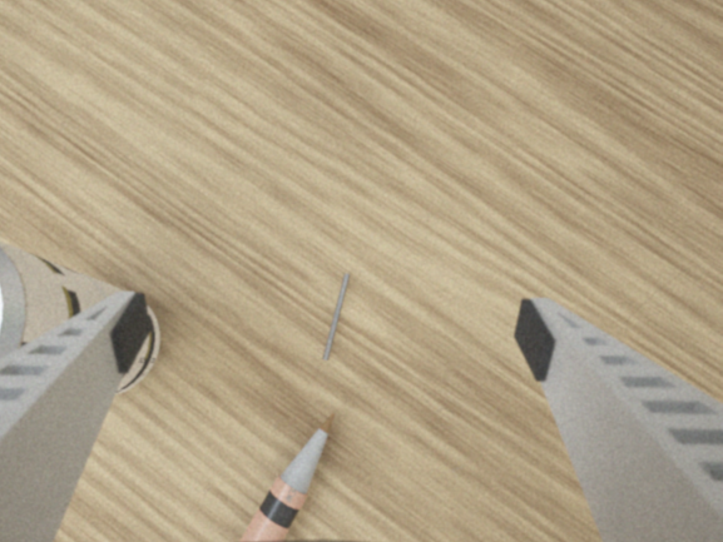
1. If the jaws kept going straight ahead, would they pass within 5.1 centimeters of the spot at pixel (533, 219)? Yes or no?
No
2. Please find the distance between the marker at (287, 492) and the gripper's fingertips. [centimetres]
14.2 centimeters, roughly.
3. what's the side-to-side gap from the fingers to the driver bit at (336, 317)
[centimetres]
Close to 0.2 centimeters right.
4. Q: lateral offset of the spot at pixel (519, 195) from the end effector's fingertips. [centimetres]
10.2 centimeters right.
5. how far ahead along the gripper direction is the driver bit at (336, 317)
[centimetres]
Something like 11.2 centimeters.
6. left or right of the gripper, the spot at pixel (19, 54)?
Left, I think.
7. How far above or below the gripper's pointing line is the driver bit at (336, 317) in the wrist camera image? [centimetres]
Estimate: 7.8 centimeters down.
